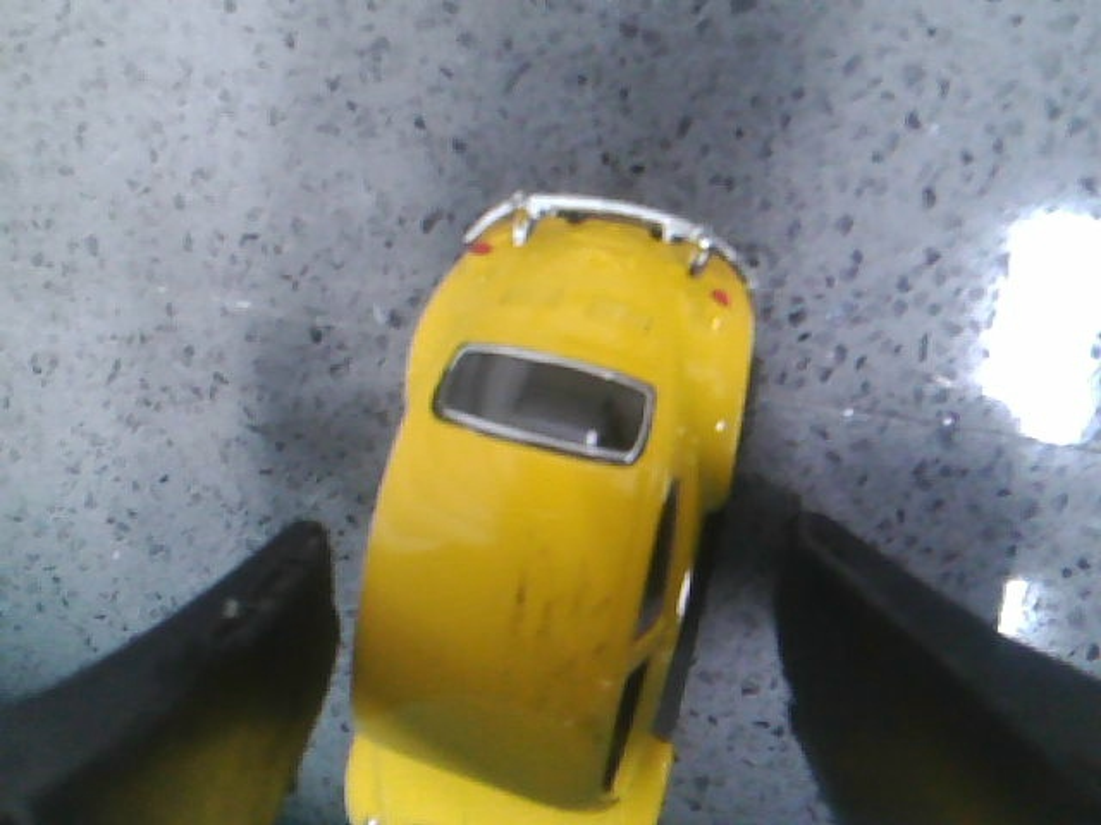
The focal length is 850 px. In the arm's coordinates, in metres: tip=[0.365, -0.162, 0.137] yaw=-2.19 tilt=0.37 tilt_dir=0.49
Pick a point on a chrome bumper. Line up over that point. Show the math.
Chrome bumper: at (522, 207)
Going straight down, the gripper lands at: (548, 619)
Error right in the image ≈ -0.012 m
Error up in the image ≈ 0.055 m
Image right, in the arm's axes = (cos(yaw), sin(yaw)) = (cos(-2.19), sin(-2.19)) = (-0.580, -0.814)
Image up, in the arm's axes = (-sin(yaw), cos(yaw)) = (0.814, -0.580)
Move = error right × image right + error up × image up = -0.012 × (-0.580, -0.814) + 0.055 × (0.814, -0.580) = (0.052, -0.022) m
Target = tip + move = (0.365, -0.162) + (0.052, -0.022) = (0.417, -0.184) m
Distance to move = √(0.052² + (-0.022)²) = 0.056 m
Lined up already (within 0.02 m)? 0.056 ≥ 0.02, so no
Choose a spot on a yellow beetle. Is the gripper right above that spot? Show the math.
Yellow beetle: at (559, 464)
Going straight down, the gripper lands at: (548, 619)
Error right in the image ≈ 0.004 m
Error up in the image ≈ 0.026 m
Image right, in the arm's axes = (cos(yaw), sin(yaw)) = (cos(-2.19), sin(-2.19)) = (-0.580, -0.814)
Image up, in the arm's axes = (-sin(yaw), cos(yaw)) = (0.814, -0.580)
Move = error right × image right + error up × image up = 0.004 × (-0.580, -0.814) + 0.026 × (0.814, -0.580) = (0.019, -0.018) m
Target = tip + move = (0.365, -0.162) + (0.019, -0.018) = (0.384, -0.180) m
Distance to move = √(0.019² + (-0.018)²) = 0.026 m
Lined up (within 0.02 m)? 0.026 ≥ 0.02, so no
